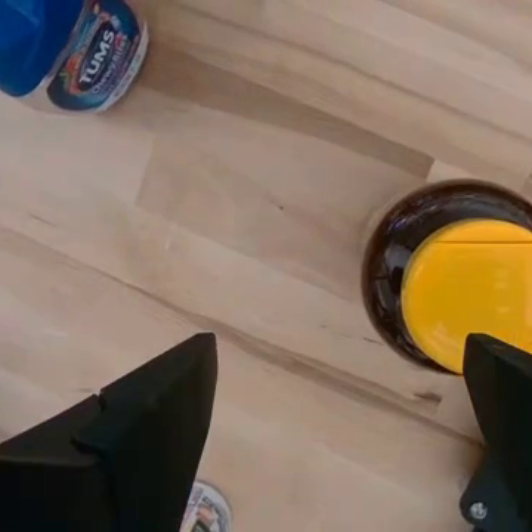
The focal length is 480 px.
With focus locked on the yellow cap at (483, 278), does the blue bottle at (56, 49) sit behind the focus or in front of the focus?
Behind the focus
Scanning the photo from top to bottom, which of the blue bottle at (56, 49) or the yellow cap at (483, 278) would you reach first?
The blue bottle
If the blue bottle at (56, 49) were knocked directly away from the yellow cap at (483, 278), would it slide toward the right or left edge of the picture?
Left
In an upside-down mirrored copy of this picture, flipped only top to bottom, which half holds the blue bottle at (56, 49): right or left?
Left
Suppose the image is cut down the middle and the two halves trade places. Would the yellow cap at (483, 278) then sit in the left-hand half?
Yes
